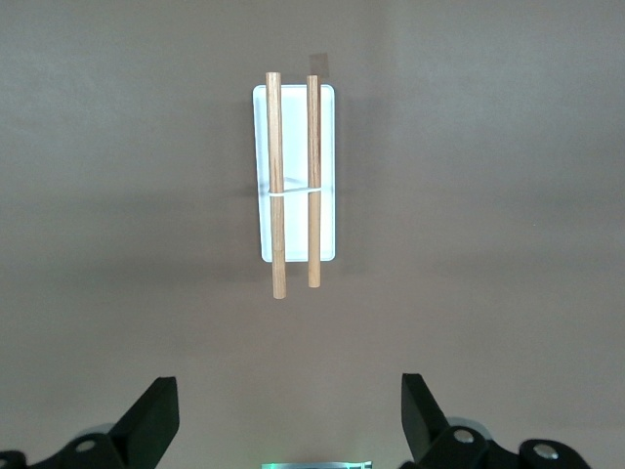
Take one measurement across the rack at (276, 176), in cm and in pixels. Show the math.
Real span ≈ 10.5 cm
Edges: (258, 185), (334, 184)
Span in the image = √((334 - 258)² + (185 - 184)²) = 76 px
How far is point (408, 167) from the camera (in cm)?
52.7
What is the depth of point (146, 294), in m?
0.562
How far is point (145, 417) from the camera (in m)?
0.122
